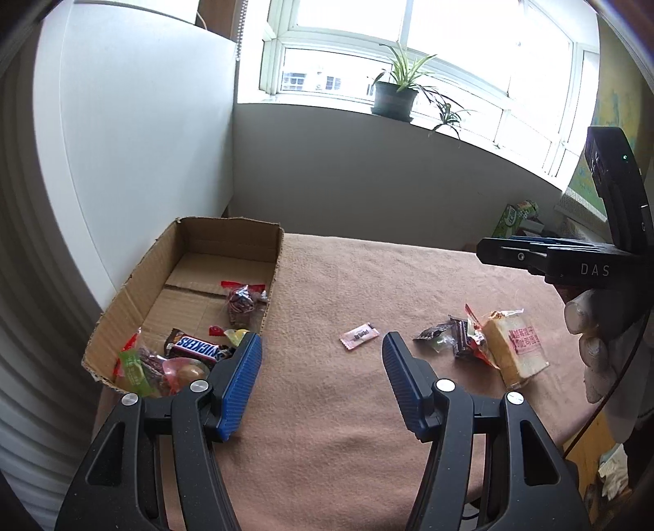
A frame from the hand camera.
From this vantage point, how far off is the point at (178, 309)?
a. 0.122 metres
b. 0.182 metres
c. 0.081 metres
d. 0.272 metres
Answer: d. 0.272 metres
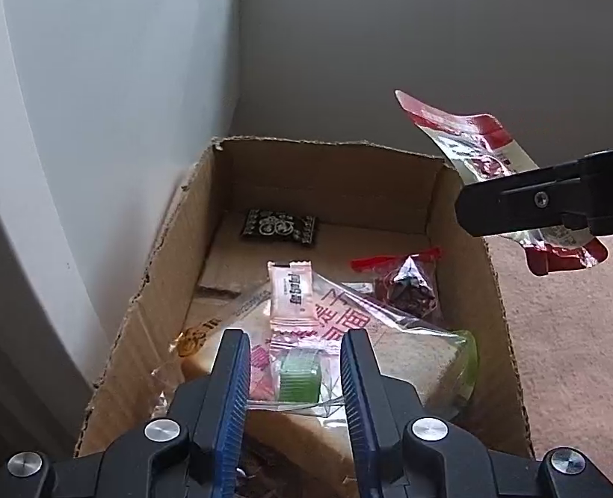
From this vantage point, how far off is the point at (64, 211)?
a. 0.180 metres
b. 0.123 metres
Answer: a. 0.180 metres
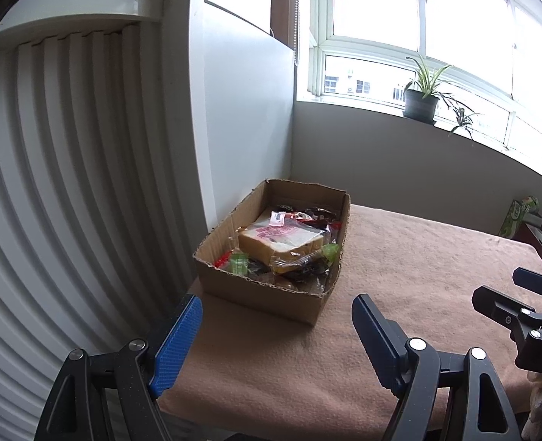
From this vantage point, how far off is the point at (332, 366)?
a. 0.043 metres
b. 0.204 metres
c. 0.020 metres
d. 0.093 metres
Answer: b. 0.204 metres
